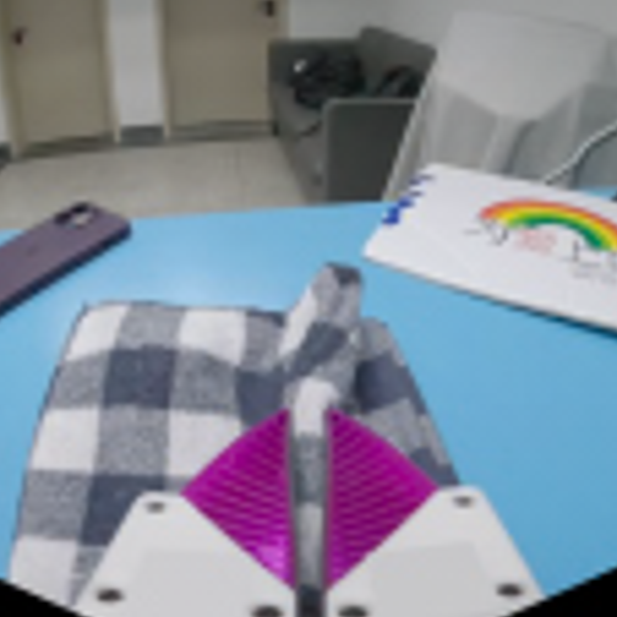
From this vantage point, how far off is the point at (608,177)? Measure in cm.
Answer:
71.3 cm
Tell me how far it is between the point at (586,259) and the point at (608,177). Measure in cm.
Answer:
50.7 cm
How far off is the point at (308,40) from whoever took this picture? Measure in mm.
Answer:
3037 mm
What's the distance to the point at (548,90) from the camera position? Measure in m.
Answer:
0.698 m
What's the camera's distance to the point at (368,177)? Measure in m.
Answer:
1.752 m
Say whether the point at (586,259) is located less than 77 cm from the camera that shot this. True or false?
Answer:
True
